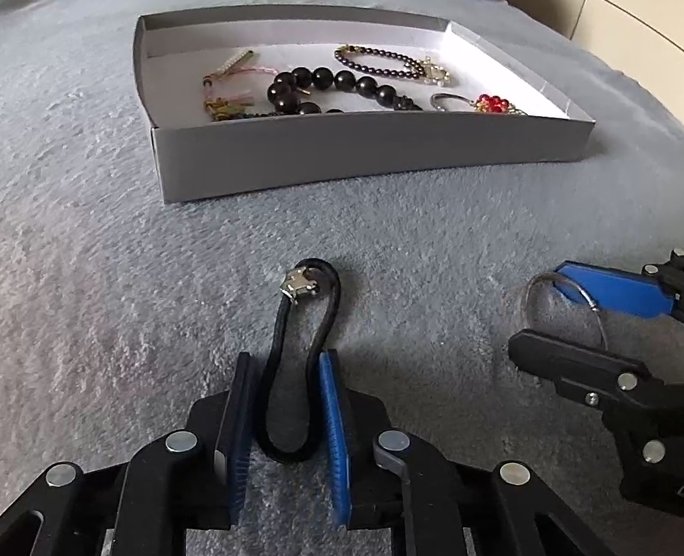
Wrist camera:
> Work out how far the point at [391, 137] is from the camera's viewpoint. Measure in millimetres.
170
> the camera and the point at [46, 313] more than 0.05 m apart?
yes
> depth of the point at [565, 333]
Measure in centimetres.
14.9
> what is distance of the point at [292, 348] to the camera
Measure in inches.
4.8
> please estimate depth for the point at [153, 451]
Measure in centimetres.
6.7
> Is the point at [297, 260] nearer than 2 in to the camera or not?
no
